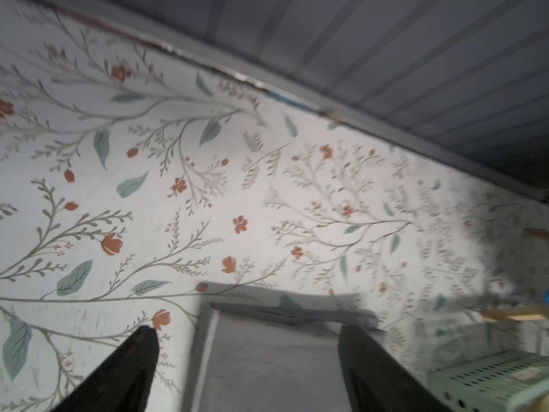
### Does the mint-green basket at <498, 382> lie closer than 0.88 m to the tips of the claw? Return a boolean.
True

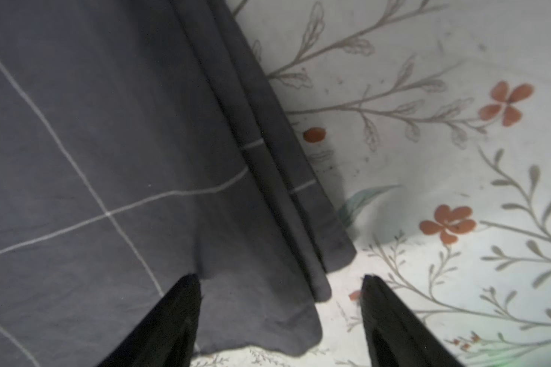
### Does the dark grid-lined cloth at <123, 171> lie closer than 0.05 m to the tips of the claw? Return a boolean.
False

